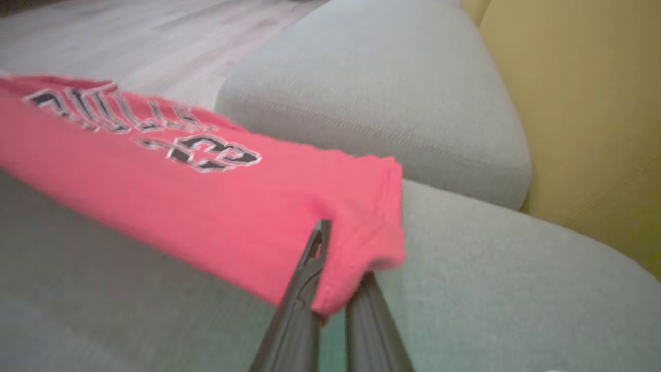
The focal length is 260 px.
less depth (the spot at pixel <428, 332> vs the spot at pixel <542, 125>):
the spot at pixel <428, 332>
the spot at pixel <189, 317> depth:
5.5 inches
the spot at pixel <59, 22> distance from lens:
49.0 inches
range delta the spot at pixel <575, 287> minus the spot at pixel <63, 275>:
2.8 inches
measured depth of the spot at pixel <177, 58>:
44.5 inches
line length the spot at pixel <575, 287> to the spot at pixel <177, 58>:
58.7 inches
the spot at pixel <189, 317> → the spot at pixel <542, 125> length:
23.7 inches
